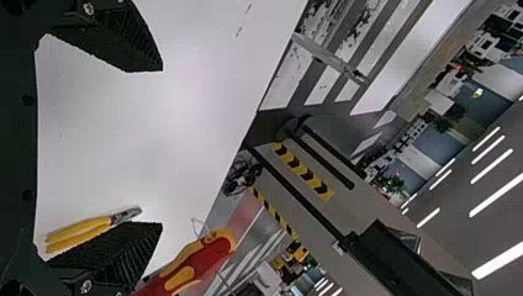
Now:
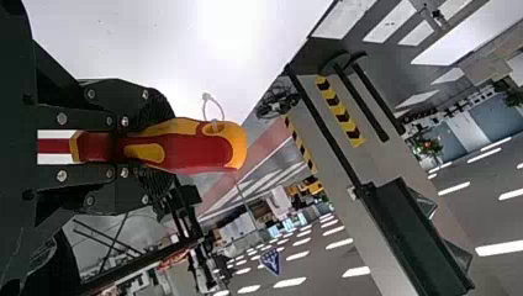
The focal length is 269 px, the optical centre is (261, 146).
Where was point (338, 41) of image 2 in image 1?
[284, 109]
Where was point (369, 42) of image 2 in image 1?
[310, 105]
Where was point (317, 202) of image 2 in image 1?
[307, 269]
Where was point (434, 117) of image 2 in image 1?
[387, 156]
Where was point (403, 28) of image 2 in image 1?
[335, 88]
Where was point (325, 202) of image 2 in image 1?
[314, 267]
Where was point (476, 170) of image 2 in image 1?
[440, 195]
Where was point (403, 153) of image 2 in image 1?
[372, 195]
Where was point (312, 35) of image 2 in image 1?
[260, 109]
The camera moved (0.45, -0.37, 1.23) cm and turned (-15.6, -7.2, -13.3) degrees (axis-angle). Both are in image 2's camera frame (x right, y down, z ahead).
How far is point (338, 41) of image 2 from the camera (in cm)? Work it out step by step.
In image 1: (284, 109)
Lens distortion: small
With the camera's turn undone = (284, 109) rotated by (15.6, 7.2, 13.3) degrees = (339, 40)
Shift in x = 339 - 338 = 1 px, too small to triangulate
Depth by eye ≈ 226.4 cm
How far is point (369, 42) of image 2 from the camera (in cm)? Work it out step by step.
In image 1: (310, 105)
Lens distortion: small
With the camera's turn undone = (310, 105) rotated by (15.6, 7.2, 13.3) degrees = (370, 41)
Shift in x = 370 - 369 = 1 px, too small to triangulate
Depth by eye ≈ 255.8 cm
